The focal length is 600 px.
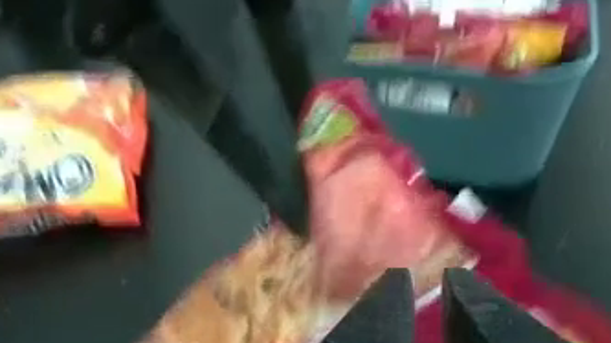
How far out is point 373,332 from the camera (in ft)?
0.252

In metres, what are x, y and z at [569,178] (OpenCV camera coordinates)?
(0.143, 0.004, 0.309)

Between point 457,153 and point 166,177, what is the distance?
158mm

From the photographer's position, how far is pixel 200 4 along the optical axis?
0.133 metres

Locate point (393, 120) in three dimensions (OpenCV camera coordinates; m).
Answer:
(0.044, -0.025, 0.292)

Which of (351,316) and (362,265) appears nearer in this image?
(351,316)

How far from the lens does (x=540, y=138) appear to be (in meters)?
0.281

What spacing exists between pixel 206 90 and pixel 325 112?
0.028 metres

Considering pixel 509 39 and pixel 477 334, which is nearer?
pixel 477 334

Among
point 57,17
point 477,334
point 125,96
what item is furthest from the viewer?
point 57,17

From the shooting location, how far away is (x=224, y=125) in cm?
14.4

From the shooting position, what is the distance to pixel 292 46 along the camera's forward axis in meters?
0.146

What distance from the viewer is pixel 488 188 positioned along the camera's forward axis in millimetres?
308

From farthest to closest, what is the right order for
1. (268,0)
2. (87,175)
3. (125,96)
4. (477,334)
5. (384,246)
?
(125,96)
(87,175)
(268,0)
(384,246)
(477,334)

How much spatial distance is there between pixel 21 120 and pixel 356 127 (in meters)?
0.239

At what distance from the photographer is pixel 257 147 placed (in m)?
0.138

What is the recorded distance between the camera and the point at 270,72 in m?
0.139

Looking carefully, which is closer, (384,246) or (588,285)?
(384,246)

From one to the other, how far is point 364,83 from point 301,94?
145mm

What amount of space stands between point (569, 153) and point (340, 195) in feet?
0.792

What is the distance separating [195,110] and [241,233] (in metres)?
0.154

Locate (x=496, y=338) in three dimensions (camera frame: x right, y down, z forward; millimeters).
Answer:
(24, 21, 73)

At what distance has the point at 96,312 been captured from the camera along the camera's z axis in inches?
10.62
